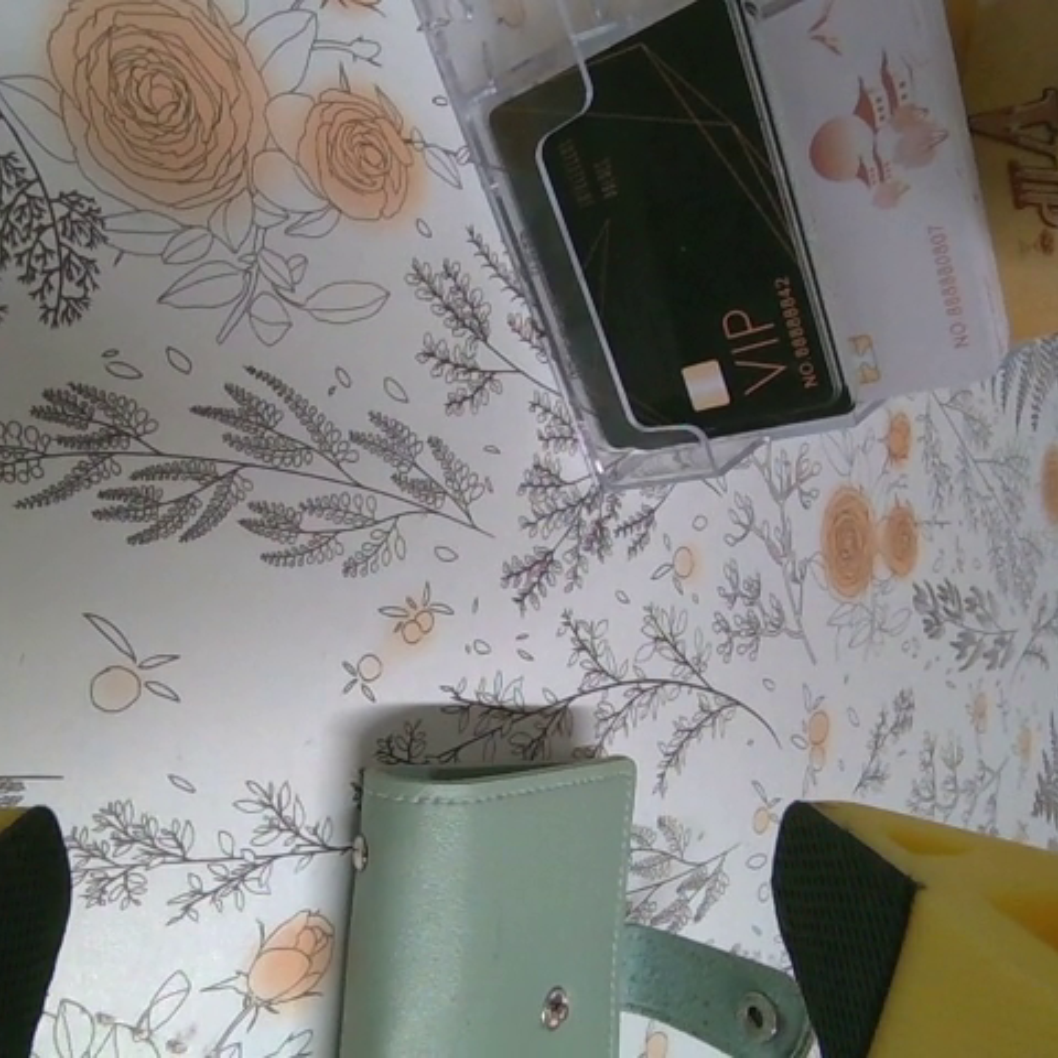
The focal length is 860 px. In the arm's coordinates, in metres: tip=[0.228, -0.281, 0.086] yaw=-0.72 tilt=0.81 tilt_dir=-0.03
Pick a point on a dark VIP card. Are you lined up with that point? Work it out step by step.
Dark VIP card: at (673, 210)
Where the gripper would land if lowered vertically: (159, 740)
Offset right in the image ≈ 0.090 m
Offset up in the image ≈ 0.101 m
Image right, in the arm's axes = (cos(yaw), sin(yaw)) = (cos(-0.72), sin(-0.72)) = (0.752, -0.659)
Image up, in the arm's axes = (-sin(yaw), cos(yaw)) = (0.659, 0.752)
Move = offset right × image right + offset up × image up = 0.090 × (0.752, -0.659) + 0.101 × (0.659, 0.752) = (0.134, 0.017) m
New position = tip + move = (0.228, -0.281) + (0.134, 0.017) = (0.362, -0.264) m
Distance to move = √(0.134² + 0.017²) = 0.135 m
Lined up (within 0.02 m)? 0.135 ≥ 0.02, so no
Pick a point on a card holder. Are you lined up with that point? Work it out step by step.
Card holder: at (497, 904)
Where the gripper would land if lowered vertically: (159, 740)
Offset right in the image ≈ 0.063 m
Offset up in the image ≈ -0.039 m
Image right, in the arm's axes = (cos(yaw), sin(yaw)) = (cos(-0.72), sin(-0.72)) = (0.752, -0.659)
Image up, in the arm's axes = (-sin(yaw), cos(yaw)) = (0.659, 0.752)
Move = offset right × image right + offset up × image up = 0.063 × (0.752, -0.659) + (-0.039) × (0.659, 0.752) = (0.022, -0.071) m
New position = tip + move = (0.228, -0.281) + (0.022, -0.071) = (0.250, -0.352) m
Distance to move = √(0.022² + (-0.071)²) = 0.074 m
Lined up (within 0.02 m)? 0.074 ≥ 0.02, so no
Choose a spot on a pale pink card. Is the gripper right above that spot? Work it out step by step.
Pale pink card: at (893, 199)
Where the gripper would land if lowered vertically: (159, 740)
Offset right in the image ≈ 0.113 m
Offset up in the image ≈ 0.097 m
Image right, in the arm's axes = (cos(yaw), sin(yaw)) = (cos(-0.72), sin(-0.72)) = (0.752, -0.659)
Image up, in the arm's axes = (-sin(yaw), cos(yaw)) = (0.659, 0.752)
Move = offset right × image right + offset up × image up = 0.113 × (0.752, -0.659) + 0.097 × (0.659, 0.752) = (0.149, -0.002) m
New position = tip + move = (0.228, -0.281) + (0.149, -0.002) = (0.377, -0.283) m
Distance to move = √(0.149² + (-0.002)²) = 0.149 m
Lined up (within 0.02 m)? 0.149 ≥ 0.02, so no
